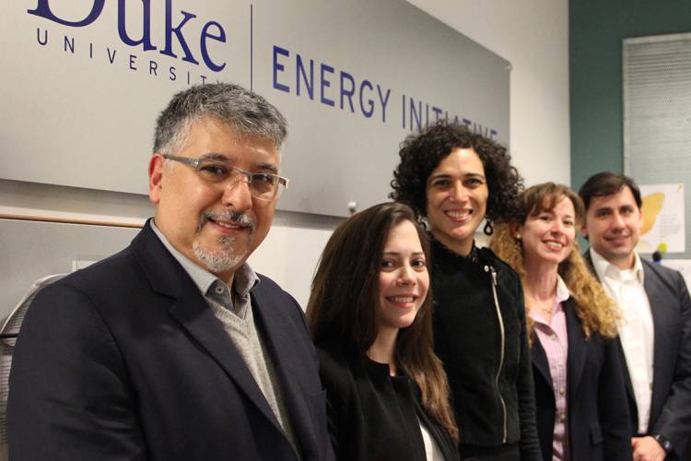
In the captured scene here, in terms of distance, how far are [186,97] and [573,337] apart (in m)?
1.63

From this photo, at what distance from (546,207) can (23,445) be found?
73.1 inches

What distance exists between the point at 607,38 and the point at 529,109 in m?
0.88

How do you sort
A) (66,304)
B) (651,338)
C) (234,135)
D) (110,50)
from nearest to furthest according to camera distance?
(66,304) → (234,135) → (110,50) → (651,338)

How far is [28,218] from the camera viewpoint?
1.30 meters

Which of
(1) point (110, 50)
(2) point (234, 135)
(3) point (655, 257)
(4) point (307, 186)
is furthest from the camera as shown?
(3) point (655, 257)

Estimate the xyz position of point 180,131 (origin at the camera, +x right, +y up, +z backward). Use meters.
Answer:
(-0.27, 0.16, -1.13)

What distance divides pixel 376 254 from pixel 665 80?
2.89m

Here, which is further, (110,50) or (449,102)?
(449,102)

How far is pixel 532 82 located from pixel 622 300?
4.33 feet

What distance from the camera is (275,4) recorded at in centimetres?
188

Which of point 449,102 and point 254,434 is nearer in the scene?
point 254,434

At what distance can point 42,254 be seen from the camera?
132cm

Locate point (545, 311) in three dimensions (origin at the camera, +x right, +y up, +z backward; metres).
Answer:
(0.67, -0.27, -2.35)

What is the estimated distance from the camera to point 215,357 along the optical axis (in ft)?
3.51

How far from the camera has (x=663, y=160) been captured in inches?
150

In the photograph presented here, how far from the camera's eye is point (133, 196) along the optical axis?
155cm

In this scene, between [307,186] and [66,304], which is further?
[307,186]

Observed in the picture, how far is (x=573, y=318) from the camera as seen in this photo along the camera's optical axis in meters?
2.35

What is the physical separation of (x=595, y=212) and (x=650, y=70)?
1.49 meters

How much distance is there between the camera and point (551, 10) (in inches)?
150

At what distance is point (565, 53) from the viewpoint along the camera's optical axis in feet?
13.1

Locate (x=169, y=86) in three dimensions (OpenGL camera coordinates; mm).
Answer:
(-395, 325, -1573)
